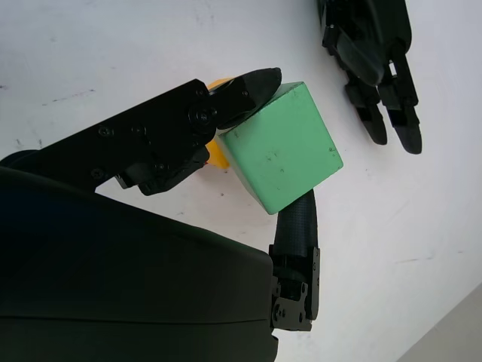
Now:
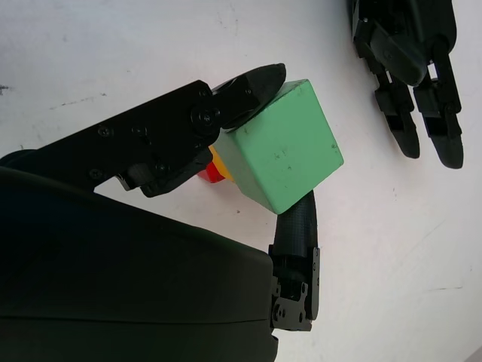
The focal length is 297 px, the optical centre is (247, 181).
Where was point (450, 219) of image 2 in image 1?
[419, 198]
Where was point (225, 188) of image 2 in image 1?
[210, 172]
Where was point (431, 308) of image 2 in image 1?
[402, 279]
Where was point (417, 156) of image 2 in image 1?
[385, 143]
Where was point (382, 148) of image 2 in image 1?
[353, 133]
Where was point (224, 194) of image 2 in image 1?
[208, 177]
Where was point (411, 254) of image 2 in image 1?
[383, 230]
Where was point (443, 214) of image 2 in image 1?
[412, 193]
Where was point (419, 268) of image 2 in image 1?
[391, 243]
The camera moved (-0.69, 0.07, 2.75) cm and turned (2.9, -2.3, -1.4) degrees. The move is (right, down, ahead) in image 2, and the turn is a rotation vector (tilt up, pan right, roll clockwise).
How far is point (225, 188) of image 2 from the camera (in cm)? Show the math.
Same point in image 1: (210, 172)
Lens distortion: small
Without the rotation = (210, 172) rotated by (-2.9, 2.3, 1.4) degrees = (222, 186)
Shift in x = 222 - 225 = -3 px, too small to triangulate
Depth by eye: about 29.3 cm
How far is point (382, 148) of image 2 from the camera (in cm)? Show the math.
Same point in image 1: (353, 133)
Lens distortion: small
Without the rotation = (353, 133) rotated by (-2.9, 2.3, 1.4) degrees = (367, 150)
Shift in x = 367 - 382 = -15 px
Pixels from centre = 367 - 247 = 120 px
Depth = (focal length * move right - pixels from centre * move ahead) / shift = (297 * (-0.69) - 120 * 2.75) / (-15) = (-204.93 - 330) / (-15) = -534.93 / (-15) = 35.7 cm
